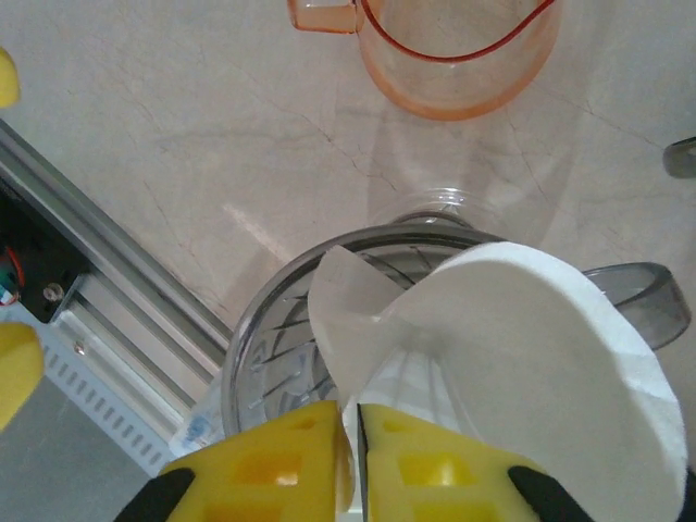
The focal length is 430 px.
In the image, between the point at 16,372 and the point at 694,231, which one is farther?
the point at 694,231

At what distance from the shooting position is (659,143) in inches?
8.90

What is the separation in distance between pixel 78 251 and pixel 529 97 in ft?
1.095

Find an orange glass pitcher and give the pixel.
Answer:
[457,49]

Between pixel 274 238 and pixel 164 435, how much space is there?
19.7 centimetres

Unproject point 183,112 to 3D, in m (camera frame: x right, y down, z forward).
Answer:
(-0.108, -0.102, 0.288)

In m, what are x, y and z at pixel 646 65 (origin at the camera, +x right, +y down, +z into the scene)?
(0.158, -0.102, 0.220)

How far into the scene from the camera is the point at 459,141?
0.250 metres

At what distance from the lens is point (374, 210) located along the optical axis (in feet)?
0.888

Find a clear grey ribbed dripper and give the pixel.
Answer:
[266, 337]

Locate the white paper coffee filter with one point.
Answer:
[522,348]

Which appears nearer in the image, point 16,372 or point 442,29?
point 16,372

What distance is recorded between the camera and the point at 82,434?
372mm

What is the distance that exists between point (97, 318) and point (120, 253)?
61 mm

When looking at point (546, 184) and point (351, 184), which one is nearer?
point (546, 184)

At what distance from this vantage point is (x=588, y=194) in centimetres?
23.9

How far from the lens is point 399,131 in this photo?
25.7cm

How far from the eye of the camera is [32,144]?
0.322m

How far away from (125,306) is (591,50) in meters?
0.353

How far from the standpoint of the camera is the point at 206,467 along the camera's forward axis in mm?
64
